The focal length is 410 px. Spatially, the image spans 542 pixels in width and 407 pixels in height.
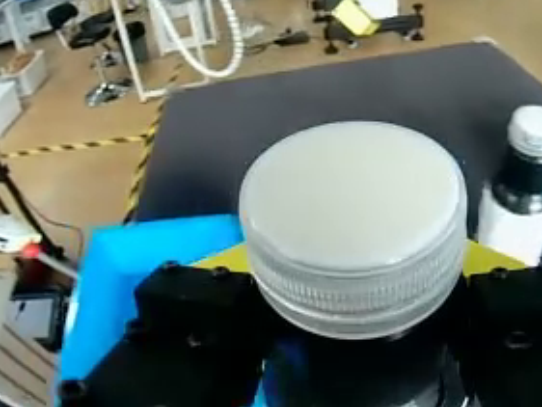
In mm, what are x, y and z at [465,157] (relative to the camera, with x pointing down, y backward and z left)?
(-56, -507, -262)

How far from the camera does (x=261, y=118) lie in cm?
65.3

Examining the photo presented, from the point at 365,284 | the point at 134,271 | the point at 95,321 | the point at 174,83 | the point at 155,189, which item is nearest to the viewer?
the point at 365,284

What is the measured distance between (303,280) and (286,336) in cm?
2.8

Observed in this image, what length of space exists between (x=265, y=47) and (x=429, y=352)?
2.82 m

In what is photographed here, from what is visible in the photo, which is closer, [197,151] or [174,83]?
[197,151]

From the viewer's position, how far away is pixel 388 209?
7.5 centimetres

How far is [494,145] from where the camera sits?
50.7 centimetres

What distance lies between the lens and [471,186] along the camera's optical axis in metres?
0.47

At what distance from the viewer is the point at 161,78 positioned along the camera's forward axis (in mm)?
2585

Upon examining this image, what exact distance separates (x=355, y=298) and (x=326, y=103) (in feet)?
2.01

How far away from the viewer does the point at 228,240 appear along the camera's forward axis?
0.41 metres

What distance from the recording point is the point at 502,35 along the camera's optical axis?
2289 millimetres

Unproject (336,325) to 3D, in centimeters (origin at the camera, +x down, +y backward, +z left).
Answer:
(2.5, -8.1, -1.2)

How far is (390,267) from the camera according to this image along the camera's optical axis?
0.07 metres

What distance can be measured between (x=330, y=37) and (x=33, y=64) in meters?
2.34

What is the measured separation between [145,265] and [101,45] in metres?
3.00

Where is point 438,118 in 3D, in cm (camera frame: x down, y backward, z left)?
(-12.6, -57.8, -25.6)

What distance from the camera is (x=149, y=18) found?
314.8cm

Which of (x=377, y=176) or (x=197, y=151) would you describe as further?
(x=197, y=151)

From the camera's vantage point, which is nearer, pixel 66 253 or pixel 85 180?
pixel 66 253

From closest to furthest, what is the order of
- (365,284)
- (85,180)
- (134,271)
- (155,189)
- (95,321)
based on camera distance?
(365,284) < (95,321) < (134,271) < (155,189) < (85,180)

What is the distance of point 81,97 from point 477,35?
277.9 centimetres
